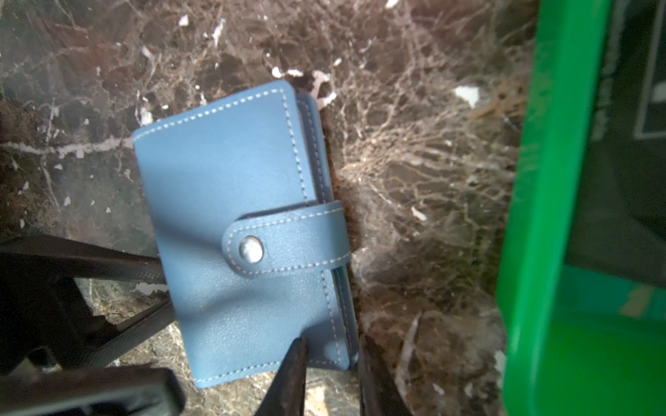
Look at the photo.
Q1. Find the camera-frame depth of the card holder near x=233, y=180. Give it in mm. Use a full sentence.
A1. The card holder near x=233, y=180 is at a depth of 88 mm.

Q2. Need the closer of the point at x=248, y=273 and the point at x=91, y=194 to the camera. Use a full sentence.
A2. Of the point at x=248, y=273 and the point at x=91, y=194, the lower depth value goes to the point at x=248, y=273.

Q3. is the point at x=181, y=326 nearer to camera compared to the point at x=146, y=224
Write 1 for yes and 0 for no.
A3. 1

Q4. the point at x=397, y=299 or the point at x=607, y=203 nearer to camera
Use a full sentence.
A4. In this photo, of the point at x=397, y=299 and the point at x=607, y=203, the one closer to the camera is the point at x=607, y=203.

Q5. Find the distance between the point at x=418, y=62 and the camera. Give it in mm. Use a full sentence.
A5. Measured from the camera, the point at x=418, y=62 is 81 mm away.

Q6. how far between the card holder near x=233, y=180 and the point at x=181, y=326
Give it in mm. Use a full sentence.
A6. The actual distance between the card holder near x=233, y=180 and the point at x=181, y=326 is close to 65 mm.

